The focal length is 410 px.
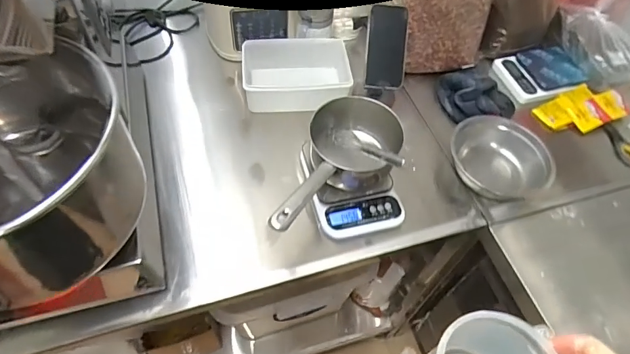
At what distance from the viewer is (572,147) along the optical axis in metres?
1.150

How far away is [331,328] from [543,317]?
894mm

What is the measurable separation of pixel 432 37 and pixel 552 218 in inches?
17.10

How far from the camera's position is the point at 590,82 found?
93.4 cm

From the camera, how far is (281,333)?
1.370 meters

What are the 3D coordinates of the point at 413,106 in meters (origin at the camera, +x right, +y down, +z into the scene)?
(0.212, -0.153, 0.886)

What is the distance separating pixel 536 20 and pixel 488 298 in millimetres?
627

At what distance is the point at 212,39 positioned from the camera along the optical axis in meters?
0.943

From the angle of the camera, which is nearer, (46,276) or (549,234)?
(46,276)

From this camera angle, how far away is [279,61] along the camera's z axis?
0.922 meters

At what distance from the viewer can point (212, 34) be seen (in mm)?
937

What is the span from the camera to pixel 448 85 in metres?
0.900

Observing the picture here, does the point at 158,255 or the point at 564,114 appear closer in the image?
the point at 158,255

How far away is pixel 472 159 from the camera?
0.805 meters

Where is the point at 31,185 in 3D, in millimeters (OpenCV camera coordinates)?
(-357, 11, 515)

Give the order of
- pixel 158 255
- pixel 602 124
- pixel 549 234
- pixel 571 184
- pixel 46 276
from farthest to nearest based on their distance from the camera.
pixel 571 184 → pixel 602 124 → pixel 549 234 → pixel 158 255 → pixel 46 276

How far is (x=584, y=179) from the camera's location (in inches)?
45.21

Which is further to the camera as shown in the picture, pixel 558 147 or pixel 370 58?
pixel 558 147

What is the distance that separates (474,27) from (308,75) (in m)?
0.368

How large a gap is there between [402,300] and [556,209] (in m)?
0.628

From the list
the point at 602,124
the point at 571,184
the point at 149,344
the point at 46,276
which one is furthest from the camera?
the point at 571,184

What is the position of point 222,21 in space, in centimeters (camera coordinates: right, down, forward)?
(-19.2, -32.4, 85.5)

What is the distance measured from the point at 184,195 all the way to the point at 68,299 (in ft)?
1.838
